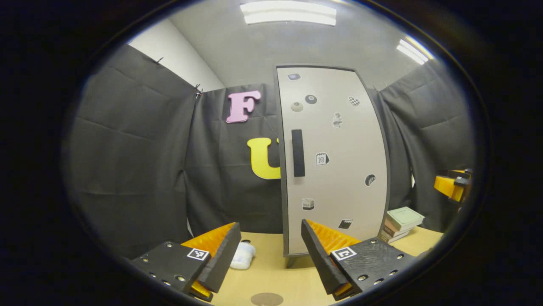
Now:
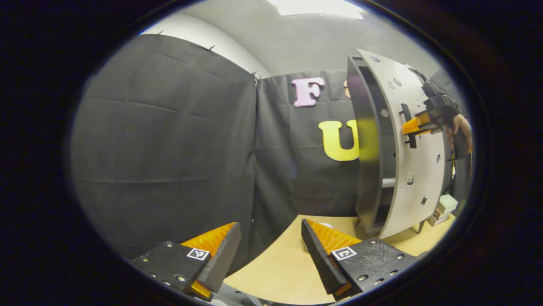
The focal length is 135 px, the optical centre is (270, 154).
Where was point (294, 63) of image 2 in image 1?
[247, 75]
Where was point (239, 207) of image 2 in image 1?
[173, 223]
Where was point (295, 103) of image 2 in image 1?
[227, 119]
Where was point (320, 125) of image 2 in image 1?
[249, 142]
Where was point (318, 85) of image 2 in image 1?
[253, 99]
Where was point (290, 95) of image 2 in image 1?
[224, 111]
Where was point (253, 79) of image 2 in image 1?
[195, 93]
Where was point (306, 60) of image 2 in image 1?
[259, 73]
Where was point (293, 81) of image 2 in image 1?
[230, 96]
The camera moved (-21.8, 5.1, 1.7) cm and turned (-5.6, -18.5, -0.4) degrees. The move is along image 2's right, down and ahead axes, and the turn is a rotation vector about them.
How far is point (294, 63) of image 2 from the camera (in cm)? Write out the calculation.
In image 1: (247, 75)
Lens distortion: too large to triangulate
Estimated depth ≈ 214.2 cm
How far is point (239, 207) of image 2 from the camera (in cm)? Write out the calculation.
In image 1: (173, 223)
Lens distortion: too large to triangulate
Estimated depth ≈ 87.1 cm
